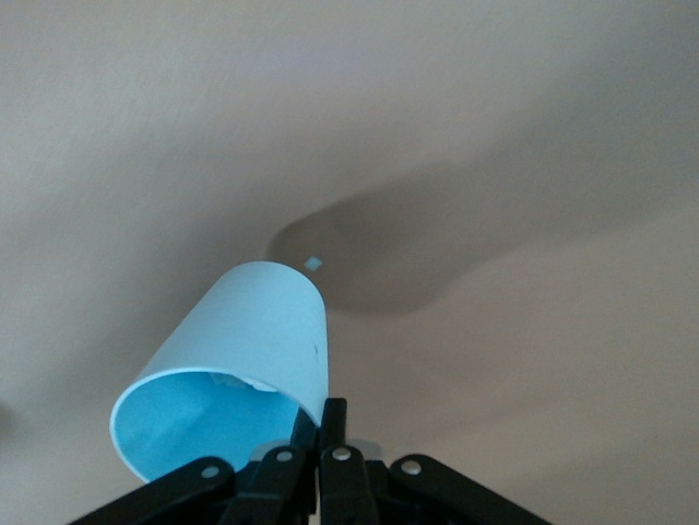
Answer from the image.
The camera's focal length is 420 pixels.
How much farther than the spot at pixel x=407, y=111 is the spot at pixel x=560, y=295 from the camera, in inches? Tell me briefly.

About 1.8 in further away.

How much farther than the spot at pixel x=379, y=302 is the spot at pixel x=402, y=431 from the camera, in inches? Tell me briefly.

About 2.1 in further away.

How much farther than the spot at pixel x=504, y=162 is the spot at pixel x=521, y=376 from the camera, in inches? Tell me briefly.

About 2.6 in further away.

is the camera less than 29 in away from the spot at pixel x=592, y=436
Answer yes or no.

Yes.

